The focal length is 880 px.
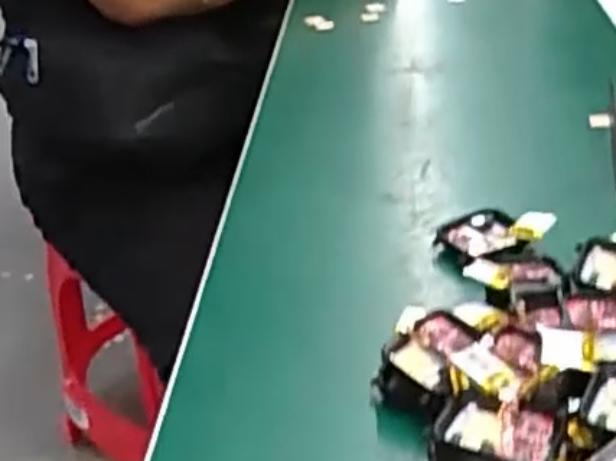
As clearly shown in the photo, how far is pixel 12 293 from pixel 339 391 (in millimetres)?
1400

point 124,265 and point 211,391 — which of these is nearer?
point 211,391

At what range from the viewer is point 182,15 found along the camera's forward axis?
0.84 meters

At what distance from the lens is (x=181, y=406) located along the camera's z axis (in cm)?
46.6

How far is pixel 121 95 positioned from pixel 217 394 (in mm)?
489

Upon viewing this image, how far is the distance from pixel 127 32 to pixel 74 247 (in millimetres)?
255

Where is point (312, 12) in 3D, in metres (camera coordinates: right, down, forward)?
(0.005, -0.208, 0.839)

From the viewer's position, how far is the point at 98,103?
89.2 centimetres

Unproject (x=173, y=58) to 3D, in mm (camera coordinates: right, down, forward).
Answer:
(-126, -165, 859)

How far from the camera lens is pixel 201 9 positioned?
86.1 cm

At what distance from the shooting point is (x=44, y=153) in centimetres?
91.8

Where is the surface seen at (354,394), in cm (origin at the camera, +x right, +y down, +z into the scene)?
(2.4, 8.3, 44.6)

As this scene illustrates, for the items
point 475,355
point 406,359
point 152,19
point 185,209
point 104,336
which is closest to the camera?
point 475,355

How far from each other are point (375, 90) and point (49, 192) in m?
0.41

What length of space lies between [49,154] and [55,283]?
0.33m

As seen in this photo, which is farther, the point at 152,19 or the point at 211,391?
the point at 152,19

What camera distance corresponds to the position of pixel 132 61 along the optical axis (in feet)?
2.86

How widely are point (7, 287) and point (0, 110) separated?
0.85 meters

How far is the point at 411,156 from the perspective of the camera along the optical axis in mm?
571

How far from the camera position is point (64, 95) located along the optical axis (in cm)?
89.2

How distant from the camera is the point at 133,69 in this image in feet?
2.88

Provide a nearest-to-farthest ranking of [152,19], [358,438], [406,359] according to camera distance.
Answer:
[406,359] → [358,438] → [152,19]

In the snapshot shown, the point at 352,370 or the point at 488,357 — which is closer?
the point at 488,357
